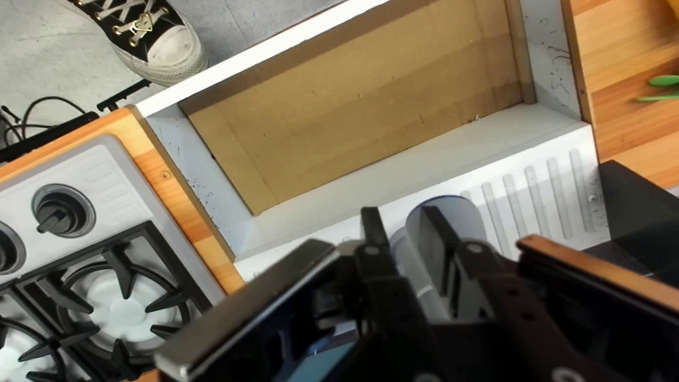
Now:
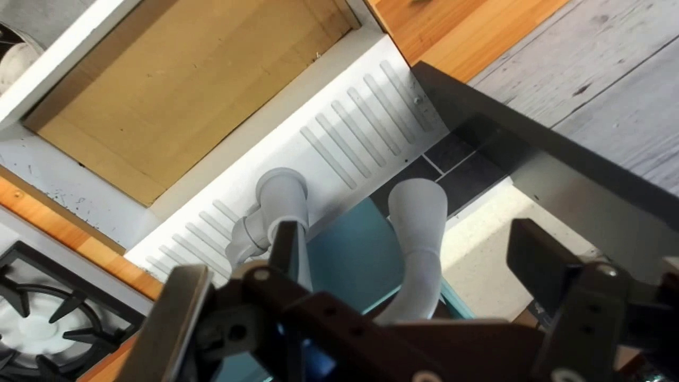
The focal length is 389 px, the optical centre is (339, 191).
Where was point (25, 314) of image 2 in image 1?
[127, 295]
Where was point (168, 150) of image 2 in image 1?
[297, 167]
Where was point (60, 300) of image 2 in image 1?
[163, 291]
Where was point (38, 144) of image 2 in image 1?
[187, 127]
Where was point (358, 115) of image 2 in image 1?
[525, 196]
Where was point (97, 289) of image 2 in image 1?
[199, 290]
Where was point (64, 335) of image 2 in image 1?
[152, 328]
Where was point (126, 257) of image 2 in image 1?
[235, 265]
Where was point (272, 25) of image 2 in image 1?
[446, 77]
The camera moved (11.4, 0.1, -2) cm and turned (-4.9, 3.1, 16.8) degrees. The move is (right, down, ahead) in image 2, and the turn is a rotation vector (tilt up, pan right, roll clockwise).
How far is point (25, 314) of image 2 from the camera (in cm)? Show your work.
Same point in image 1: (127, 295)
Lens distortion: small
Without the rotation = (127, 295) rotated by (4.9, -3.1, -16.8) degrees = (140, 323)
Parallax in x = 140 − 25 = 115 px
Pixels from centre = 140 − 339 = -199 px
Depth = (focal length × move right − pixels from centre × move ahead) / parallax = (389 × 11.4 − (-199) × (-2)) / 115 = (4434.6 − 398) / 115 = 4036.6 / 115 = 35.1 cm
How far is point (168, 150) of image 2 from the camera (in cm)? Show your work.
Same point in image 1: (297, 167)
Lens distortion: small
Without the rotation = (297, 167) rotated by (4.9, -3.1, -16.8) degrees = (265, 150)
Parallax in x = 265 − 168 = 97 px
Pixels from centre = 265 − 339 = -74 px
Depth = (focal length × move right − pixels from centre × move ahead) / parallax = (389 × 11.4 − (-74) × (-2)) / 97 = (4434.6 − 148) / 97 = 4286.6 / 97 = 44.2 cm
